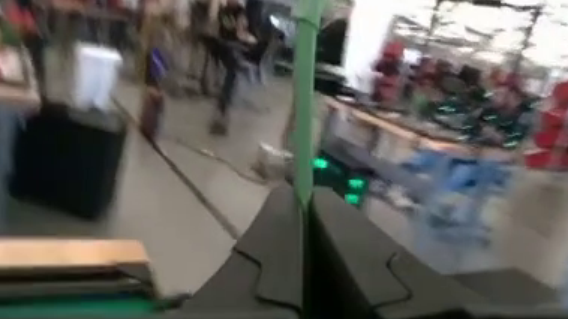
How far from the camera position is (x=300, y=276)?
70mm

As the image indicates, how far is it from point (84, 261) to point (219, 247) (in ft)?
6.560

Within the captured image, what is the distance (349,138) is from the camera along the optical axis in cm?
387.1

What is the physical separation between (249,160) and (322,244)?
4206 mm

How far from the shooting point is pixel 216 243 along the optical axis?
110.42 inches

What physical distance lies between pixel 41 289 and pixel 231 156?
11.840ft

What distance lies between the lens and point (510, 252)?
391.0 centimetres

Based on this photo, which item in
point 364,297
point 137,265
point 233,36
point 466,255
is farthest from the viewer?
point 233,36

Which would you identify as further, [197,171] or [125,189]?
[197,171]

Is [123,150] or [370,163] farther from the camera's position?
[370,163]

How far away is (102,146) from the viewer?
8.163 ft

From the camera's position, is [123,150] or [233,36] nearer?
[123,150]

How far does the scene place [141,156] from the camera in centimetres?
375.5

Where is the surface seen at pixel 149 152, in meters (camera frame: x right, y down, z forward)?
(-1.094, -0.061, 3.871)

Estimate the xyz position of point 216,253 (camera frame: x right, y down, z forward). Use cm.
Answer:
(-37.3, 51.5, 267.5)

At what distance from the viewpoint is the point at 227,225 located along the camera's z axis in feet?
9.987

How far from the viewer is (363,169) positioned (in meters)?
3.430

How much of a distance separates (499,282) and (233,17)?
137.72 inches

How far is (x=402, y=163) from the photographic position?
140.52 inches

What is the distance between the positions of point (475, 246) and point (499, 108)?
1.068 m

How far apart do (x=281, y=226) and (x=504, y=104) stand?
3.770 meters

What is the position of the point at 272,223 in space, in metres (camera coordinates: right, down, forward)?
(-0.002, 0.011, 0.087)

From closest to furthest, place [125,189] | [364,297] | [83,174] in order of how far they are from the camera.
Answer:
[364,297]
[83,174]
[125,189]
